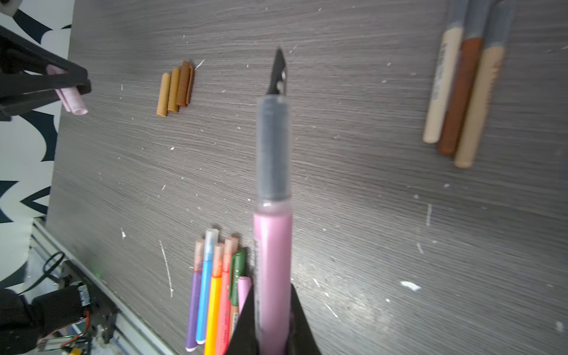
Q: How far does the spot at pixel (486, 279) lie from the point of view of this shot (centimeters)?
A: approx. 14.6 centimeters
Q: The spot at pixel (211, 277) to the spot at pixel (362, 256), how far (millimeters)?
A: approx. 177 millimeters
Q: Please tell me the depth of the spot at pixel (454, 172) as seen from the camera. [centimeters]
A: approx. 15.6 centimeters
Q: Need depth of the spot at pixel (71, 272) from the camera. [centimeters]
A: approx. 41.1 centimeters
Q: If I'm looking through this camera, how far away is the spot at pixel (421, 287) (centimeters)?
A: approx. 16.3 centimeters
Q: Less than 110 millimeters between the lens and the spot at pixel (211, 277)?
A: no
